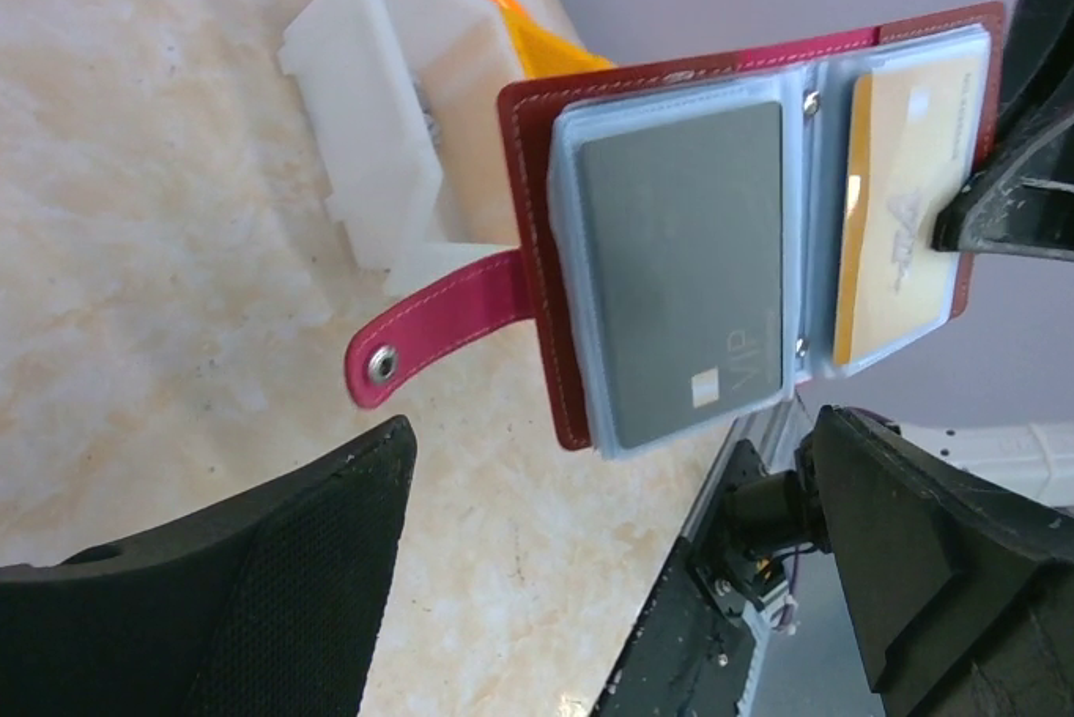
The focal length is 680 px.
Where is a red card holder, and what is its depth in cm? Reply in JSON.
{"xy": [507, 290], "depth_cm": 16.8}
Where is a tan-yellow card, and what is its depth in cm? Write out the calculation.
Pixel: (915, 101)
Edges: (881, 356), (923, 61)
Size in the image = √((923 − 881)² + (356 − 61)²) = 298 px
Actual size ≈ 8.7 cm
Depth = focal length × actual size ÷ size in the image = 680 × 8.7 ÷ 298 = 19.9 cm
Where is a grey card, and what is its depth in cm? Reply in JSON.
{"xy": [679, 180], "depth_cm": 15.9}
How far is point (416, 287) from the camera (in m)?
0.358
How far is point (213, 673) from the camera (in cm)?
7.3
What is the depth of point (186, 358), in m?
0.276
